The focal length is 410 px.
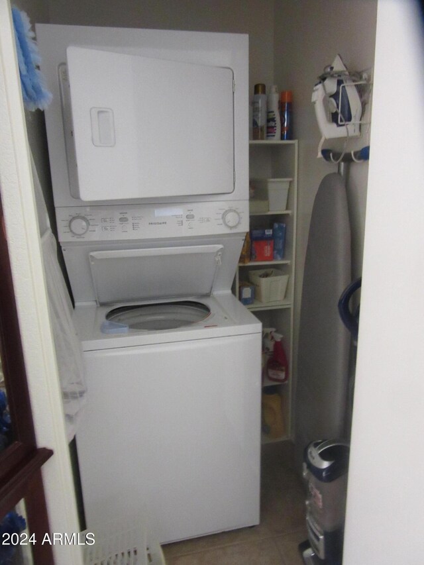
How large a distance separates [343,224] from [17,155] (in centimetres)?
143

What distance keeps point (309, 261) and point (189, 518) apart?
4.81 feet

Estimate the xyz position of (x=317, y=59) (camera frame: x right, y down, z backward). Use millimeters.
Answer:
(573, -1211, -2197)

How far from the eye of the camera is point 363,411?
117 cm

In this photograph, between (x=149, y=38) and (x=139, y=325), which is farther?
(x=139, y=325)

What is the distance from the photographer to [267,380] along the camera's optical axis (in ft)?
9.23

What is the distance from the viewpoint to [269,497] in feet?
7.82

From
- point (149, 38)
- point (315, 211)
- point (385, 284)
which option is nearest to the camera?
point (385, 284)

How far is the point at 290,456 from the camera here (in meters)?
2.73

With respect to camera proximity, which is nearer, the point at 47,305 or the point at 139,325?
the point at 47,305

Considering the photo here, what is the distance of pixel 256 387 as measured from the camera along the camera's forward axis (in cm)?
196

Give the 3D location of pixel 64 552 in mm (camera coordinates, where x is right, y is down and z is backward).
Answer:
(-432, 790, -1187)

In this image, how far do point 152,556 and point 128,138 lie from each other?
187cm

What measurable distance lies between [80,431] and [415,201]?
5.31 ft

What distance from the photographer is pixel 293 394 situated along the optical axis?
279cm

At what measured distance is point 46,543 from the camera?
116 cm

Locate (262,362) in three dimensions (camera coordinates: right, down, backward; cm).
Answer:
(35, 56, -283)

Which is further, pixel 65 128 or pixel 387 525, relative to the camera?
pixel 65 128

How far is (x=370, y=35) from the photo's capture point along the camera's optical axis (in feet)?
5.62

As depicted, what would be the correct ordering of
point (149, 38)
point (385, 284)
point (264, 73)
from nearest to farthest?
point (385, 284), point (149, 38), point (264, 73)

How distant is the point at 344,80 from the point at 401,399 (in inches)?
54.1

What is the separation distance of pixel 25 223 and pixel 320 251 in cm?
148

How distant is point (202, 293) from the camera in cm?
234
